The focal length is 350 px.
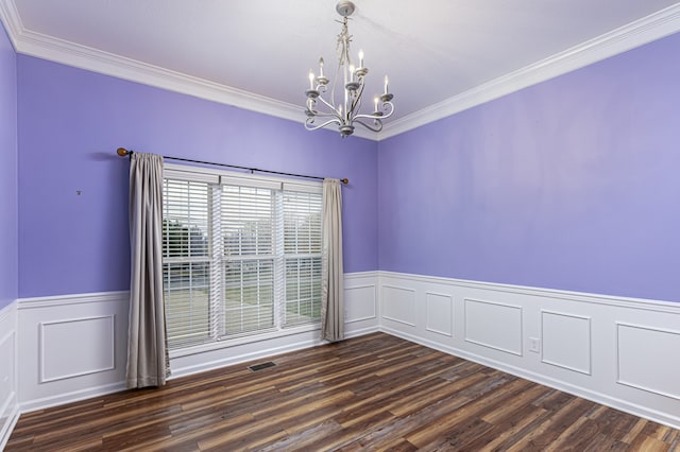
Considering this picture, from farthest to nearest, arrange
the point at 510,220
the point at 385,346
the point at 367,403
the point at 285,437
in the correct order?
1. the point at 385,346
2. the point at 510,220
3. the point at 367,403
4. the point at 285,437

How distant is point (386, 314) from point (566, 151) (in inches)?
120

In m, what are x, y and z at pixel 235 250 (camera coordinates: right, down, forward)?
(-1.16, 0.28, 3.86)

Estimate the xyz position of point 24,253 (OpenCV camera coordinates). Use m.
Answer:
(-2.53, 0.22, 2.81)

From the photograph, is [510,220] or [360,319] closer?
[510,220]

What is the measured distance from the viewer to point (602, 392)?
290cm

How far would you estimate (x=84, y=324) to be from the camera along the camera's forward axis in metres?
3.03

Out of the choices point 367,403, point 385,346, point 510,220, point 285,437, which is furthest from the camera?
point 385,346

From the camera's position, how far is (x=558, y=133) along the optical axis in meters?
3.22

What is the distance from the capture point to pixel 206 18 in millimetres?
2592

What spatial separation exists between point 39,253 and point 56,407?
1.27 meters

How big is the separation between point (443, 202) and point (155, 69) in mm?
3382

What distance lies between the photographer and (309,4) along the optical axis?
7.93 feet

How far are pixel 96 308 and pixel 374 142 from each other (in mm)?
3902

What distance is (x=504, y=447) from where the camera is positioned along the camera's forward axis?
2.32 metres

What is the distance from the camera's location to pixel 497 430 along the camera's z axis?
2521mm

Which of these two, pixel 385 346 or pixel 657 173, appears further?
pixel 385 346

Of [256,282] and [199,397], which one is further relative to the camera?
[256,282]

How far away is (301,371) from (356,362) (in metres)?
0.63

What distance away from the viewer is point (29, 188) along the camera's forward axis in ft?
9.32

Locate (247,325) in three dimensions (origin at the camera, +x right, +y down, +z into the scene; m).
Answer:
(-1.05, 1.12, 3.95)

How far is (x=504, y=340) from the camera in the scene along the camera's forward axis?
361 cm

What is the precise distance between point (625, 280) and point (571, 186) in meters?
0.89
